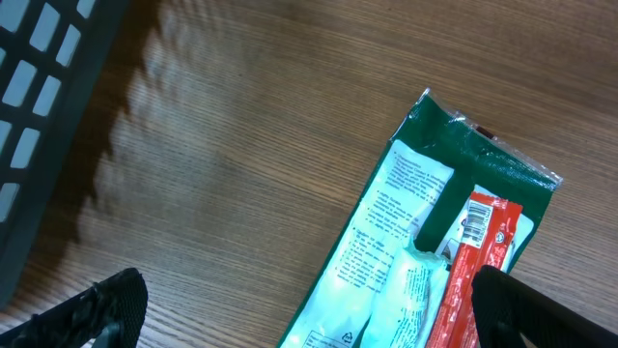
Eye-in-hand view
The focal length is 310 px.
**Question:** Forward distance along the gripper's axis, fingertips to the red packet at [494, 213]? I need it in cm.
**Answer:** About 11.4 cm, forward only.

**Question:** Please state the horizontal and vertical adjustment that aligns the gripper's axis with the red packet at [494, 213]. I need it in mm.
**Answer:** The gripper should go 131 mm right and 48 mm down.

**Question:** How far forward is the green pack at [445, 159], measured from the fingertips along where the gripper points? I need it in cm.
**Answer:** About 15.9 cm, forward only.

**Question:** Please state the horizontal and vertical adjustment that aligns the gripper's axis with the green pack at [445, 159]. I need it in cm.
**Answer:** The sideways and vertical offset from the gripper's axis to the green pack at [445, 159] is 10.9 cm right and 2.7 cm down.

